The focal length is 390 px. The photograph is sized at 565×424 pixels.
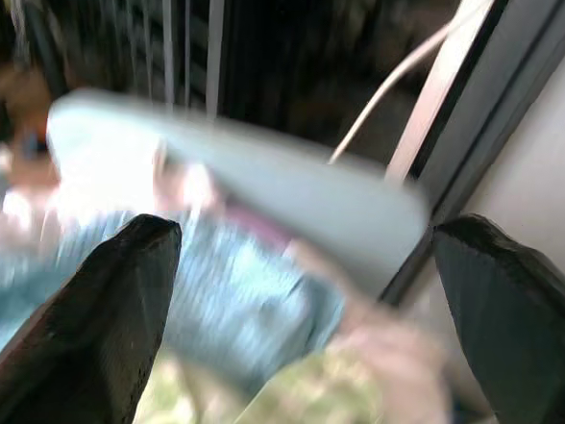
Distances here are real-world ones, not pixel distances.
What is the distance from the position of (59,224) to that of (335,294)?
0.219 meters

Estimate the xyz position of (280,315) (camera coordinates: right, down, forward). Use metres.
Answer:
(-0.001, 0.065, 0.249)

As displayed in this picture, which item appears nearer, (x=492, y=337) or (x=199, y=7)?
(x=492, y=337)

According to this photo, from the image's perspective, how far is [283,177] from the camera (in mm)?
360

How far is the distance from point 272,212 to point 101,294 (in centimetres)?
31.5

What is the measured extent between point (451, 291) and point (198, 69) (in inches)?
47.27

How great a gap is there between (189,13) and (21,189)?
0.925 meters

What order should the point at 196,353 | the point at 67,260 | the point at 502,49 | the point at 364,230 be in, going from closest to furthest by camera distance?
the point at 196,353 < the point at 67,260 < the point at 364,230 < the point at 502,49

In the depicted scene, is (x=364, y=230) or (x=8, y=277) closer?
(x=8, y=277)

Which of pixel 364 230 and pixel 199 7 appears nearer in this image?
pixel 364 230

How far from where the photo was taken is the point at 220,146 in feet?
1.179

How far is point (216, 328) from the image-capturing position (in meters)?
0.244

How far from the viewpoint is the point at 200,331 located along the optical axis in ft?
0.801

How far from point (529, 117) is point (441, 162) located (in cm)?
13.5

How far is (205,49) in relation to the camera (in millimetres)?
1136

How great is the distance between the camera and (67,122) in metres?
0.376

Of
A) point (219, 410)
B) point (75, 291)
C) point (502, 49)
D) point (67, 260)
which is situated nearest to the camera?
point (75, 291)

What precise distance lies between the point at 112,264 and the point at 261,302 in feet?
0.612

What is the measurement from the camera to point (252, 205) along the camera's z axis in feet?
1.228

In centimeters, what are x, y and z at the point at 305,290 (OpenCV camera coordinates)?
(1.5, 5.2, 26.4)

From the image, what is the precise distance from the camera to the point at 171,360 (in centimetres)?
21.0

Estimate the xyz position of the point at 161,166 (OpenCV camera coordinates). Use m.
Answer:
(-0.106, -0.040, 0.345)

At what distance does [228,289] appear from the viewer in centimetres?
26.2
